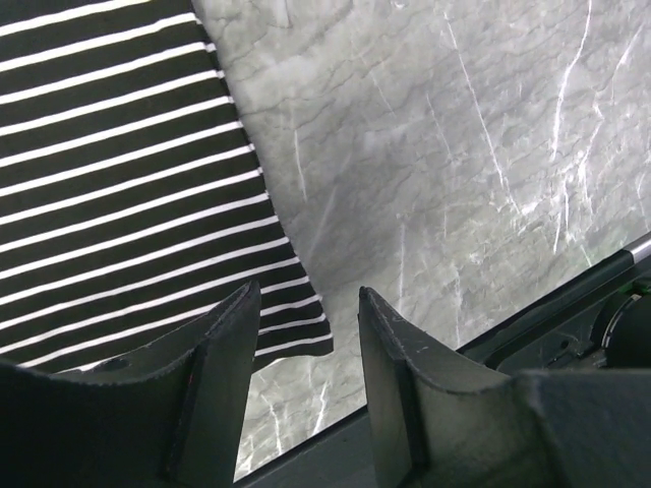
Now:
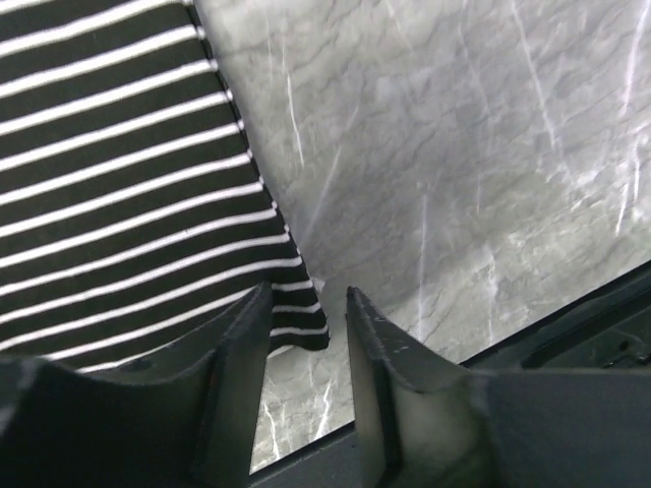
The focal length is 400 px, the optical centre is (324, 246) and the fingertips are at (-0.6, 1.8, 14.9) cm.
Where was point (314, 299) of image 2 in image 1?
[320, 310]
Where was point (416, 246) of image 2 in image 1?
[396, 265]
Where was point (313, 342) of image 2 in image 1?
[320, 348]
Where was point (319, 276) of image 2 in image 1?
[318, 291]
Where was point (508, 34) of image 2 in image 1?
[464, 98]
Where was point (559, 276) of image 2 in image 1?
[511, 287]
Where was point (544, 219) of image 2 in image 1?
[497, 241]
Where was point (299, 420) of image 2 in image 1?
[299, 418]
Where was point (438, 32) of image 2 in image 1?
[411, 97]
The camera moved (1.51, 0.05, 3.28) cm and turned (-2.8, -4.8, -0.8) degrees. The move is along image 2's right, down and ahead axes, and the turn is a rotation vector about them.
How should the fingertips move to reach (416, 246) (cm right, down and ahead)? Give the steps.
Same point in image 1: (396, 265)
Lens distortion: small
Without the rotation = (396, 265) rotated by (2.8, 4.8, 0.8) degrees = (431, 247)
Shift in x = 431 - 416 = 15 px
Pixels from centre = 431 - 324 = 107 px
Depth = (focal length * move right - pixels from centre * move ahead) / shift = (400 * 1.51 - 107 * 3.28) / 15 = (604 - 350.96) / 15 = 253.04 / 15 = 16.9 cm
Right of the camera = (x - centre x) * depth / focal length = (416 - 324) * 16.9 / 400 = 3.9 cm
Down from the camera = (y - centre y) * depth / focal length = (246 - 246) * 16.9 / 400 = 0.0 cm
From the fingertips = (right, down, depth) - fingertips = (3.9, 0.0, 16.9) - (-0.6, 1.8, 14.9) = (4.5, -1.8, 2.0) cm
Would the fingertips close on that exact spot? no
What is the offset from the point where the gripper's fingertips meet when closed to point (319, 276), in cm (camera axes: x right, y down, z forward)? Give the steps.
Same point in image 1: (318, 291)
Lens distortion: small
Without the rotation = (318, 291) rotated by (2.8, 4.8, 0.8) degrees = (351, 272)
Shift in x = 351 - 319 = 32 px
Pixels from centre = 351 - 324 = 27 px
Depth = (focal length * move right - pixels from centre * move ahead) / shift = (400 * 1.51 - 27 * 3.28) / 32 = (604 - 88.56) / 32 = 515.44 / 32 = 16.1 cm
Right of the camera = (x - centre x) * depth / focal length = (319 - 324) * 16.1 / 400 = -0.2 cm
Down from the camera = (y - centre y) * depth / focal length = (276 - 246) * 16.1 / 400 = 1.2 cm
From the fingertips = (right, down, depth) - fingertips = (-0.2, 1.2, 16.1) - (-0.6, 1.8, 14.9) = (0.4, -0.6, 1.2) cm
Would the fingertips close on that exact spot? maybe
